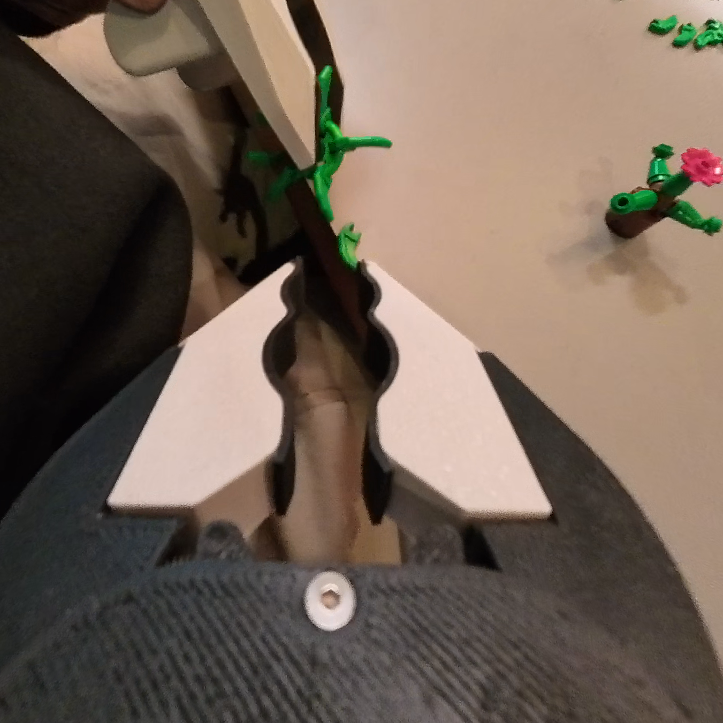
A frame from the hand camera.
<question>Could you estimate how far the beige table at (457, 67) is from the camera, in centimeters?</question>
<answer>18.6 centimeters</answer>
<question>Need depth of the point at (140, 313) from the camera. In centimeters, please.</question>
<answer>12.2 centimeters</answer>
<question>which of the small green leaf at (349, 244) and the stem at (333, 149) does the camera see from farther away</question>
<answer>the small green leaf</answer>
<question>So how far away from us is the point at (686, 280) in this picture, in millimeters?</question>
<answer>180 millimeters</answer>
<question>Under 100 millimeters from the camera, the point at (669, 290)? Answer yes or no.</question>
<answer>no</answer>
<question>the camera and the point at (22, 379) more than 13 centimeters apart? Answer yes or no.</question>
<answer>no</answer>
